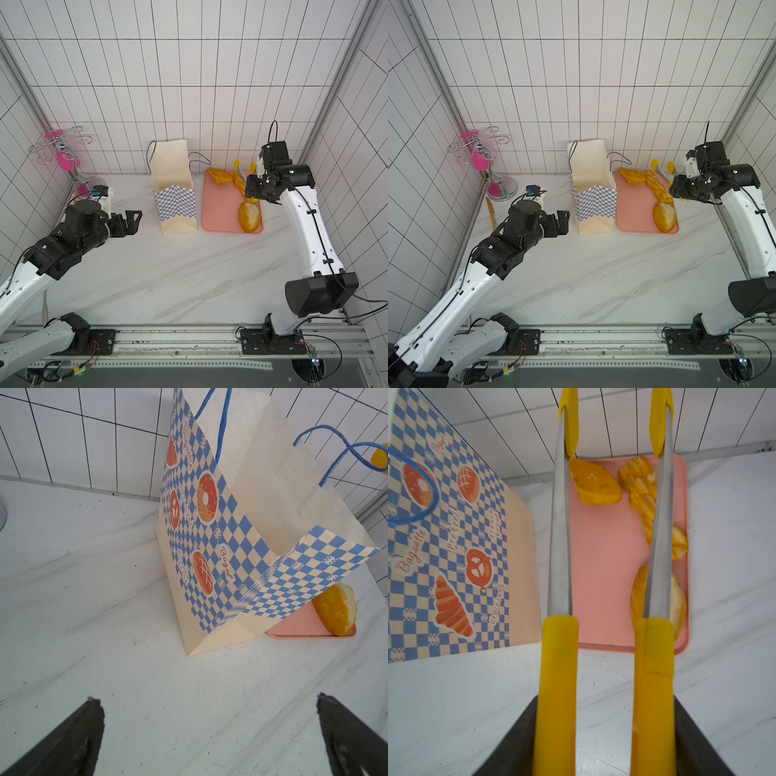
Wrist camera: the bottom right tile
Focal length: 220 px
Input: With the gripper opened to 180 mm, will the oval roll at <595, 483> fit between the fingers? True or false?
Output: True
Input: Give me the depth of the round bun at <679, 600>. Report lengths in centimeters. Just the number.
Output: 35.2
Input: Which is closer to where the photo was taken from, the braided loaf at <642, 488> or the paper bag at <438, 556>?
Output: paper bag
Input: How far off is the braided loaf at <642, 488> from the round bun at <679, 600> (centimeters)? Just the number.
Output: 22.1
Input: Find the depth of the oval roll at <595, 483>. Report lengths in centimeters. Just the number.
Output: 42.1
